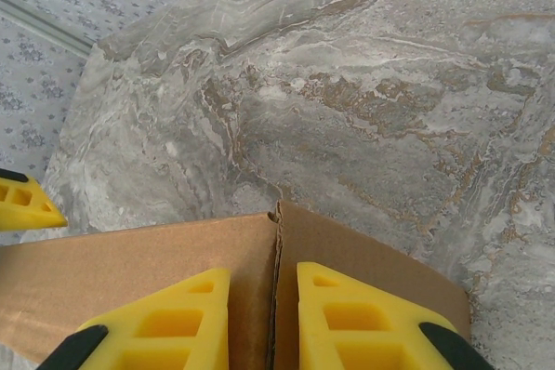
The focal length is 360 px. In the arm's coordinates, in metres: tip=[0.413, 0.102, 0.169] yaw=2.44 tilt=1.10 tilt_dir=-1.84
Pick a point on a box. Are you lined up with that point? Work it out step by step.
Box: pixel (31, 293)
Where the gripper would land if lowered vertically: (262, 284)
Error right in the image ≈ -0.146 m
Error up in the image ≈ 0.010 m (measured parallel to the ground, though from here the point appears below the landing spot)
Image right, in the arm's axes = (cos(yaw), sin(yaw)) = (cos(2.44), sin(2.44)) = (-0.764, 0.645)
Image up, in the arm's axes = (-sin(yaw), cos(yaw)) = (-0.645, -0.764)
Move = error right × image right + error up × image up = -0.146 × (-0.764, 0.645) + 0.010 × (-0.645, -0.764) = (0.105, -0.102) m
New position = tip + move = (0.413, 0.102) + (0.105, -0.102) = (0.518, 0.000) m
Length of the move = √(0.105² + (-0.102)²) = 0.146 m
Lined up (within 0.02 m)? 0.146 ≥ 0.02, so no
